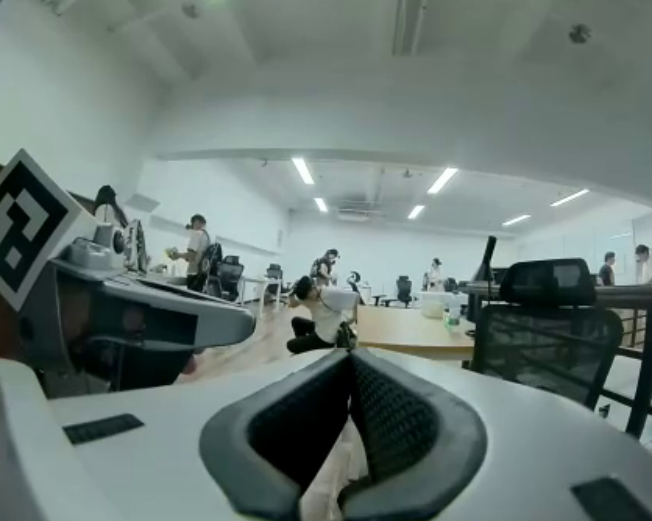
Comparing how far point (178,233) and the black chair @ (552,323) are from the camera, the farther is point (178,233).
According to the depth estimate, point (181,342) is fourteen centimetres from the camera.
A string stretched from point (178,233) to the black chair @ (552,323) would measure three hundred ninety-four centimetres.
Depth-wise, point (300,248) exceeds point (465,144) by four hundred seventeen centimetres.
